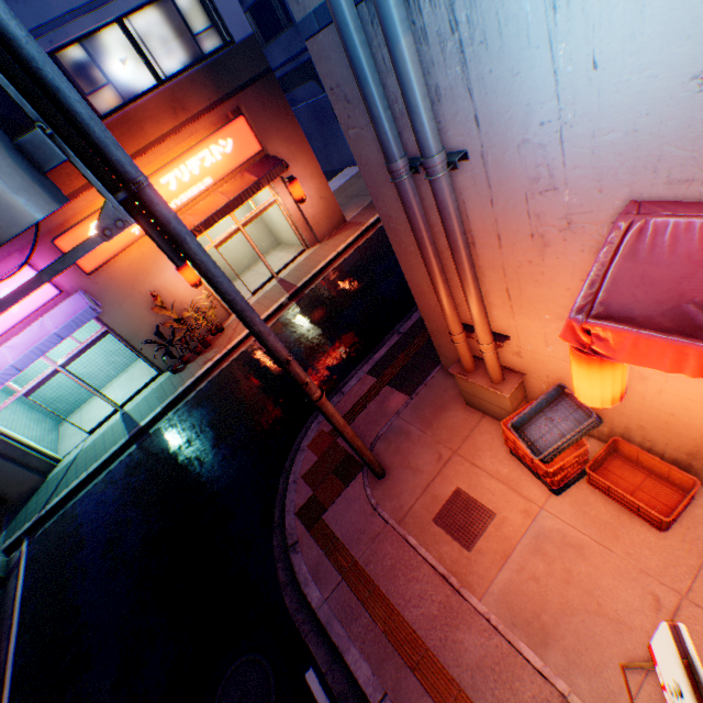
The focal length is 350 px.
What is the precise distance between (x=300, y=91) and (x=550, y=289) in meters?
21.8

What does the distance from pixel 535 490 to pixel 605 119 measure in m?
4.55

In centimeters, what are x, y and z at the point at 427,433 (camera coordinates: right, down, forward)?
(140, 150, 646)

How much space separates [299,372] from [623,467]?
4.53 metres

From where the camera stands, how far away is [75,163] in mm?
2693

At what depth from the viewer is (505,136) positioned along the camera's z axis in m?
2.97

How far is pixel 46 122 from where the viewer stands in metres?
2.65

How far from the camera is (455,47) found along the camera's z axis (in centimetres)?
276

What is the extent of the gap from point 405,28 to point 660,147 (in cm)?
199

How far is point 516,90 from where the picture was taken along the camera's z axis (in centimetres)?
267

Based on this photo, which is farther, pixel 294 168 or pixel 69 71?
pixel 294 168

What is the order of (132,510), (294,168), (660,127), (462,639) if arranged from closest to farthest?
(660,127)
(462,639)
(132,510)
(294,168)

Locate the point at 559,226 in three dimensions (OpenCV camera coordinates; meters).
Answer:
(1.90, -1.14, 3.21)

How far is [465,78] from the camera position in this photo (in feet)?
9.43

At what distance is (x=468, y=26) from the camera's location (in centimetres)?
260

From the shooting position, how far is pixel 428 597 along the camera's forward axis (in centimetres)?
475

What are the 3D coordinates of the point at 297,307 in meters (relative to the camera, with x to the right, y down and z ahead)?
(-1.93, -1.58, 12.47)

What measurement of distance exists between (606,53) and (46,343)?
12988 millimetres

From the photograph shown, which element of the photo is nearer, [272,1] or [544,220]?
[544,220]

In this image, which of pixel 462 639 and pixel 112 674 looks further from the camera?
pixel 112 674

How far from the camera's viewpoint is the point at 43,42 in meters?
8.66

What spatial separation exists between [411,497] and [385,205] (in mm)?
4519

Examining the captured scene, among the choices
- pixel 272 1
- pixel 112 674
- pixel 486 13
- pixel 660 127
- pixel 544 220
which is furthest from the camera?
pixel 272 1
